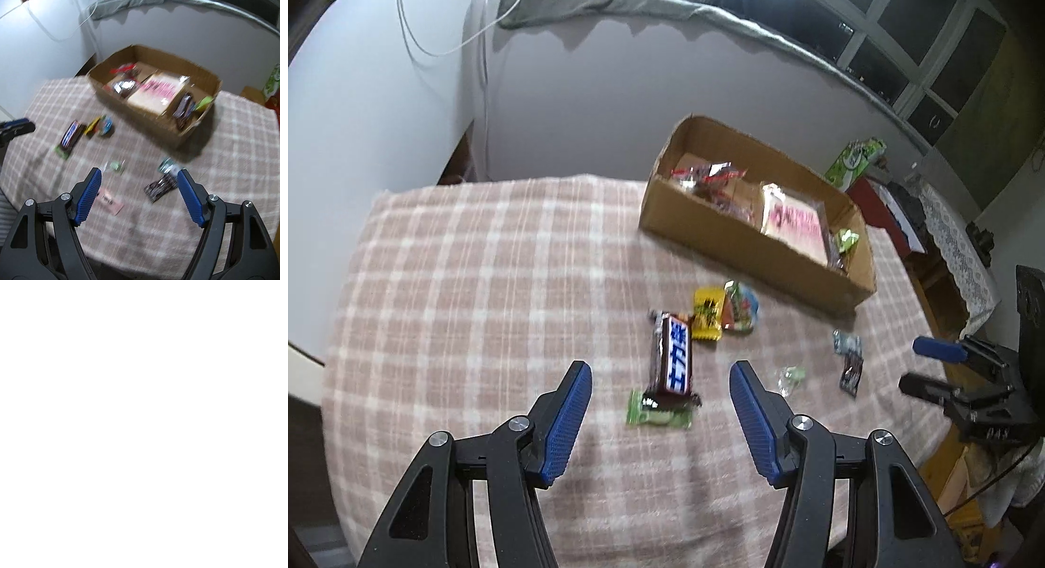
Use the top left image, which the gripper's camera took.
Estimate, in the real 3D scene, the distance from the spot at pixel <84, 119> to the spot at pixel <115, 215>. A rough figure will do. Roughly 21 cm.
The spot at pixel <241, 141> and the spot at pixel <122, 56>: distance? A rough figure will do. Roughly 35 cm.
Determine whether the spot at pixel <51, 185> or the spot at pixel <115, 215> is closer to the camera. It's the spot at pixel <115, 215>.
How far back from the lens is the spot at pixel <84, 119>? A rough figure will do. The depth is 29 cm.
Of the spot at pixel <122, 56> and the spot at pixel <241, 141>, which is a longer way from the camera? My answer is the spot at pixel <122, 56>.
